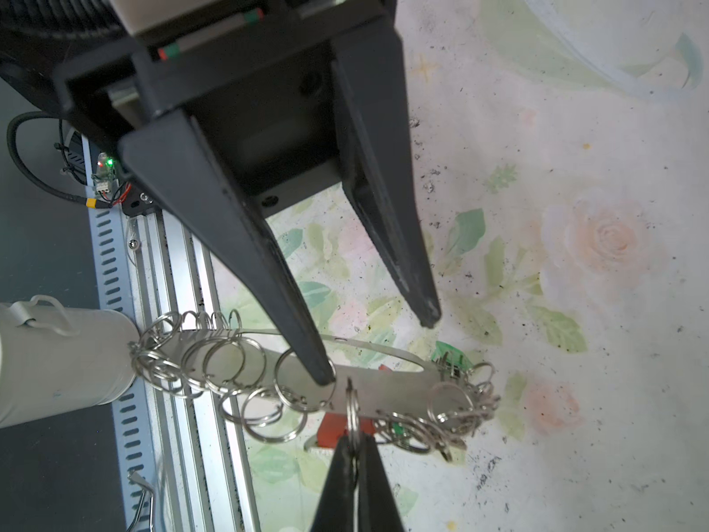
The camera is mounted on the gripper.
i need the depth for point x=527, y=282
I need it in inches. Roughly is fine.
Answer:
11 in
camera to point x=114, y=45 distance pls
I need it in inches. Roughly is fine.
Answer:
3 in
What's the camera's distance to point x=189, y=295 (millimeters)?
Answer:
317 mm
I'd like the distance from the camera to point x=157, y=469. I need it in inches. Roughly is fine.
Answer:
11 in
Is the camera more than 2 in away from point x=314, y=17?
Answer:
yes
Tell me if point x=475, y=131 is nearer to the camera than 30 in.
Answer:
yes
